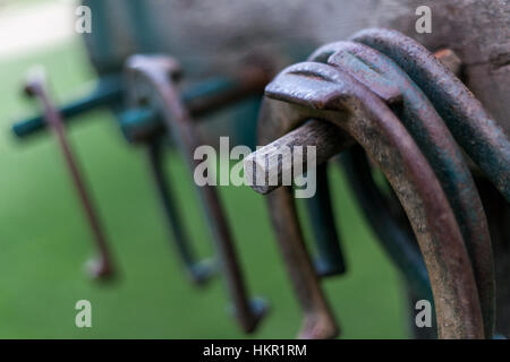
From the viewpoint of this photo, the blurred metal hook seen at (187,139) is 20.8 inches away.
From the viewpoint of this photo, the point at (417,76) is 16.1 inches away.
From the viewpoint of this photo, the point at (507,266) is 20.0 inches away.
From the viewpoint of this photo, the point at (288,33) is 21.0 inches away.
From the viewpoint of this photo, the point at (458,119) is 15.9 inches away.
